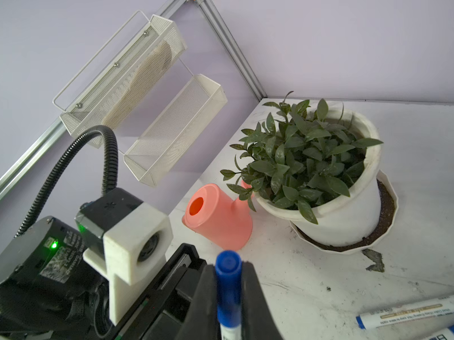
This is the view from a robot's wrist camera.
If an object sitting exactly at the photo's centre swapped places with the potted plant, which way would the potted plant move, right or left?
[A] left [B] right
[A]
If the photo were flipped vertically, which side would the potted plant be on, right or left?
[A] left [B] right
[B]
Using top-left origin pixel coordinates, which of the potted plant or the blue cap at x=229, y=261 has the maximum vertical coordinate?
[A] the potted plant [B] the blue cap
[B]
